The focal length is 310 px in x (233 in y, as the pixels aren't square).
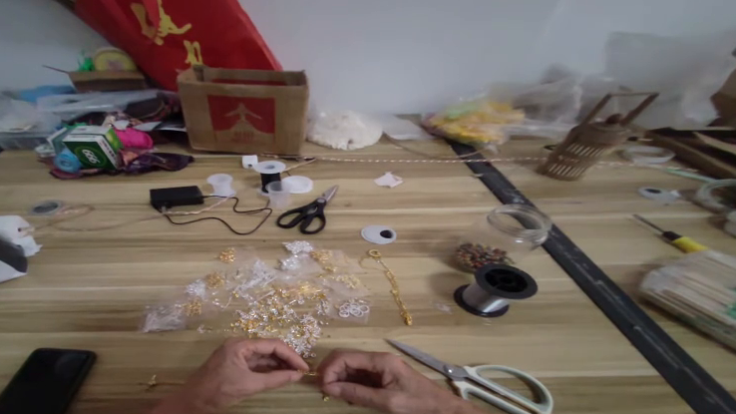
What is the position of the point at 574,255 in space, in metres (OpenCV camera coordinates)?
(0.309, 0.108, 0.562)

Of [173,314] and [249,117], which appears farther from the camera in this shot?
[249,117]

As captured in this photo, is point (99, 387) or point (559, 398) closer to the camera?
point (99, 387)

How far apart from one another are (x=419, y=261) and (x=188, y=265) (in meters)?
0.355

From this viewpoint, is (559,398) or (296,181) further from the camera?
(296,181)

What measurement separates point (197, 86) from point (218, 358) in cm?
65.2

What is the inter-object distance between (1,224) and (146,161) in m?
0.322

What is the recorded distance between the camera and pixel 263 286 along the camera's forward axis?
394 mm

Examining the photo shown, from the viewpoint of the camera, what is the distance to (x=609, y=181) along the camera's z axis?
812mm

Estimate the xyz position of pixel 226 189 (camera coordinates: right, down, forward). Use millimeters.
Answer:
(-274, -50, 591)

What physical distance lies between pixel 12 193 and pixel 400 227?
786 millimetres

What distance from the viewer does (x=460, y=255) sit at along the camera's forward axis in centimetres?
49.0

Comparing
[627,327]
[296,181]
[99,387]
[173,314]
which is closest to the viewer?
[99,387]

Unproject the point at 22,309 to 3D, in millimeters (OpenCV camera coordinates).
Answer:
(-462, 169, 293)

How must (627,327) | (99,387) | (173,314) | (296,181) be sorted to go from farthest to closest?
(296,181)
(627,327)
(173,314)
(99,387)

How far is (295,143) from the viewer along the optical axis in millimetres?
754

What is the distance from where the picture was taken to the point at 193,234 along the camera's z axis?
1.562 ft

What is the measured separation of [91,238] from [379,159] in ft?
2.086

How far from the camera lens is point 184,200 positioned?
529mm

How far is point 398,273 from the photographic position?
0.469m

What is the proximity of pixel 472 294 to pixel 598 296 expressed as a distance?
177 mm

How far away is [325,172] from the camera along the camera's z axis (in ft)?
2.349

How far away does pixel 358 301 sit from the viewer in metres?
0.400
